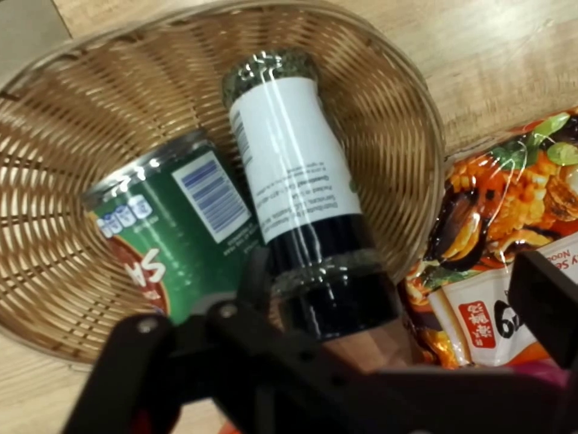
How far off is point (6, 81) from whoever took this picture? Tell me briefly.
17.7 centimetres.
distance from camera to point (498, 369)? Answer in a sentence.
The camera is 9.5 centimetres from point (498, 369).
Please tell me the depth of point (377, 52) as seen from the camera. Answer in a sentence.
Point (377, 52) sits about 18.3 centimetres away.
